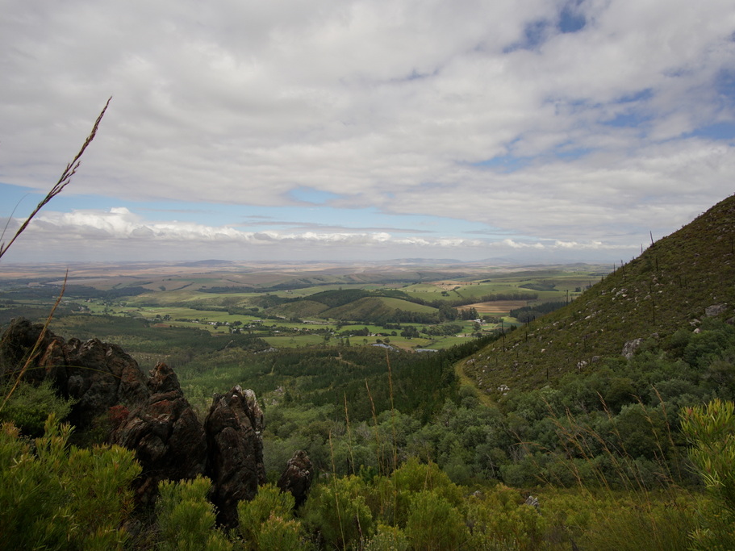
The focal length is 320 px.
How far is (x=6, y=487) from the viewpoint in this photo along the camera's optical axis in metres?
2.12

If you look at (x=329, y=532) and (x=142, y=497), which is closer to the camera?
(x=329, y=532)

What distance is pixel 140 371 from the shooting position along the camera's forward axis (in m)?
14.6

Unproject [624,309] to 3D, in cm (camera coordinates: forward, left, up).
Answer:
(3809, -3110, -417)

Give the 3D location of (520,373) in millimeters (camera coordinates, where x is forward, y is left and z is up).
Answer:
(39231, -18972, -12123)

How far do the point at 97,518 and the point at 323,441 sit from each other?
104 ft

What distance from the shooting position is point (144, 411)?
9.86 m

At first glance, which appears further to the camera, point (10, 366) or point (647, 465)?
point (647, 465)

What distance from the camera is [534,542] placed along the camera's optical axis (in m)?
6.48

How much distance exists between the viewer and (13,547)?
85.5 inches

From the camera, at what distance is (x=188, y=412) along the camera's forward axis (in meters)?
10.1

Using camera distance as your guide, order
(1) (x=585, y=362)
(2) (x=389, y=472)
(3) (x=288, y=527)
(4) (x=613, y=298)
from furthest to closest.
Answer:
(4) (x=613, y=298), (1) (x=585, y=362), (2) (x=389, y=472), (3) (x=288, y=527)

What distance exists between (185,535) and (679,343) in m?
38.9

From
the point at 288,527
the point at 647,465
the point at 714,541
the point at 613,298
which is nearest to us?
the point at 714,541

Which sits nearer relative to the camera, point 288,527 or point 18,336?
point 288,527

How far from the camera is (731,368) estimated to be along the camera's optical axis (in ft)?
71.7

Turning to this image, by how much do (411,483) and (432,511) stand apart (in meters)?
1.51

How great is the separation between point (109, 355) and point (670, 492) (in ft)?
62.9

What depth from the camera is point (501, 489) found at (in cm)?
1603

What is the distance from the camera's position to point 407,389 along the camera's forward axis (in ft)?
180

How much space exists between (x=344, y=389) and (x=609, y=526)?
71.2 m

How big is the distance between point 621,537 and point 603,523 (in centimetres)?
108

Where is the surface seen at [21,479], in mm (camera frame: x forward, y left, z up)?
(2170, 2274, -1348)
